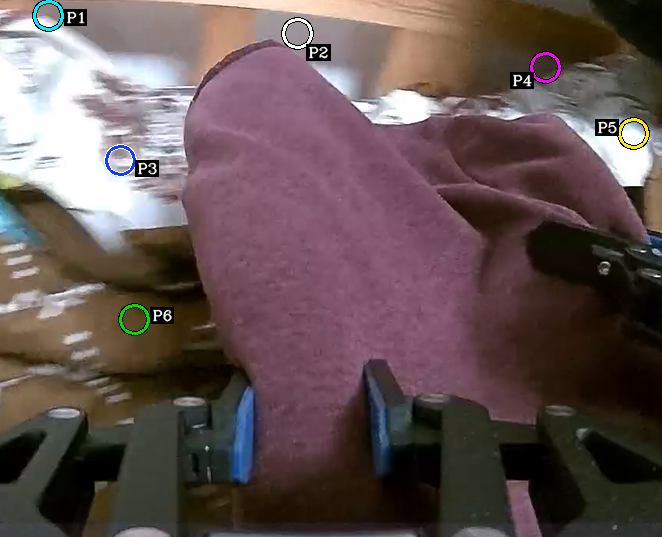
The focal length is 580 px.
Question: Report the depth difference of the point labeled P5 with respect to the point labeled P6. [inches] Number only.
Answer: 7.7

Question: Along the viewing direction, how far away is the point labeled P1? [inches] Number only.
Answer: 15.6

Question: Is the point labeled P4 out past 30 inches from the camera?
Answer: no

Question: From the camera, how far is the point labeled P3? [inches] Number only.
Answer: 16.0

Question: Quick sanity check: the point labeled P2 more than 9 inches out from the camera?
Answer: yes

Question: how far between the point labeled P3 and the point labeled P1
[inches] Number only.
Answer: 5.6

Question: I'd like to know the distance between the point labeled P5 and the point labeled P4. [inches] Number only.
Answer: 6.4

